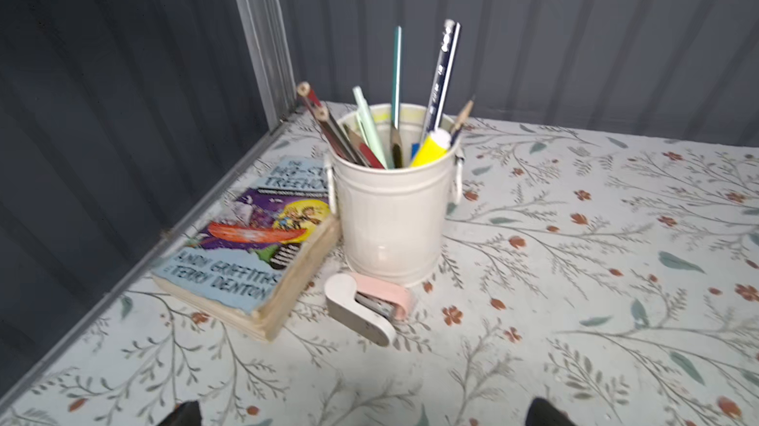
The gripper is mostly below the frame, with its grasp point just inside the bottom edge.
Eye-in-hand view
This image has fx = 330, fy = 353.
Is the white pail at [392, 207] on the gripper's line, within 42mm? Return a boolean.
true
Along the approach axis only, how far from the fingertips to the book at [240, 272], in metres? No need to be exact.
~0.17m
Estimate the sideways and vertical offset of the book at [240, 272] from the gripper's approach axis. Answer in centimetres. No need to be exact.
10cm to the left, 6cm down
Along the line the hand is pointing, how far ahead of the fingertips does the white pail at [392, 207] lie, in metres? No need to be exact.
~0.15m
